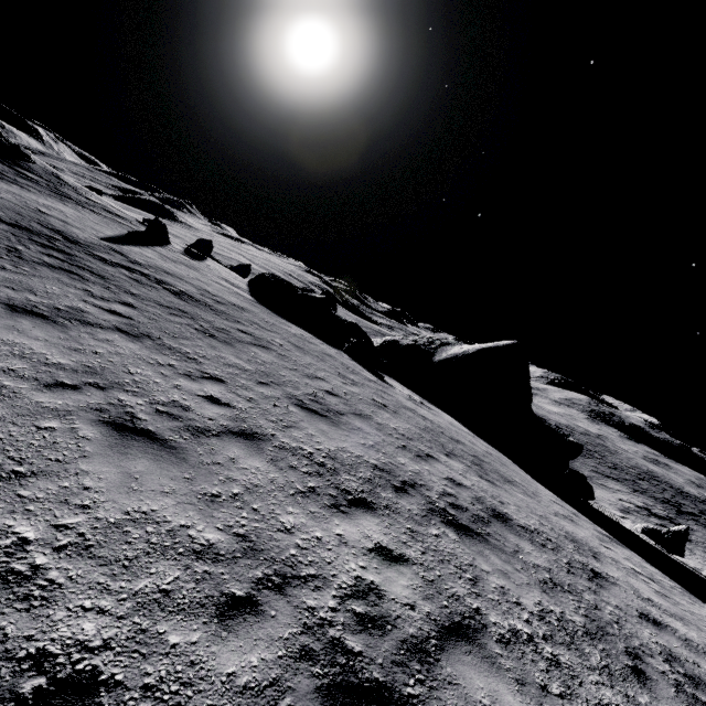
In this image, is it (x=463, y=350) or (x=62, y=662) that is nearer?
(x=62, y=662)

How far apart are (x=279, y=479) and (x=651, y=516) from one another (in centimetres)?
5140

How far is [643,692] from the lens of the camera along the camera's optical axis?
15.4ft

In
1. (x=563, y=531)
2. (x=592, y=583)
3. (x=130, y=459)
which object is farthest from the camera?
(x=563, y=531)

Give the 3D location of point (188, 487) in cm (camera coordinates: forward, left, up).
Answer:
(438, 205, -166)

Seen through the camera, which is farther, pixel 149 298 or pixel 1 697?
pixel 149 298

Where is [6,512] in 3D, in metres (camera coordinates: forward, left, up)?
(3.13, 3.08, -1.41)

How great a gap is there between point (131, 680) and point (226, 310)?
12.8 meters

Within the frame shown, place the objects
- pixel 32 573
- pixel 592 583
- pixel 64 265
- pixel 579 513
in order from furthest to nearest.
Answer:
pixel 579 513 > pixel 64 265 > pixel 592 583 > pixel 32 573

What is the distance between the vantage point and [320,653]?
3.20 m

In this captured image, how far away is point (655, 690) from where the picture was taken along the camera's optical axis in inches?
191

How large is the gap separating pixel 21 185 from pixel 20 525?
23.3 meters

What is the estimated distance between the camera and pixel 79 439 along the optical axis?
170 inches

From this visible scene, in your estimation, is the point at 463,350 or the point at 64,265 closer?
the point at 64,265

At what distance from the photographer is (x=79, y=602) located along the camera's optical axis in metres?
2.74

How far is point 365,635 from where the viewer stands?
356cm

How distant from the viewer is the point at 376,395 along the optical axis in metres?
13.0

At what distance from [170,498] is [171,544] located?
2.17 ft

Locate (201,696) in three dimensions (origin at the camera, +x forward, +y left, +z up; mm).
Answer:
(2539, 1091, -2472)

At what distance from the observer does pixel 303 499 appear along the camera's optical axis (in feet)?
17.1

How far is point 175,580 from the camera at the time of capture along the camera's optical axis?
3230mm

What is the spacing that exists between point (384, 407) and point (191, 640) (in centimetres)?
931

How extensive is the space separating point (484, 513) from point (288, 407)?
4.91 m
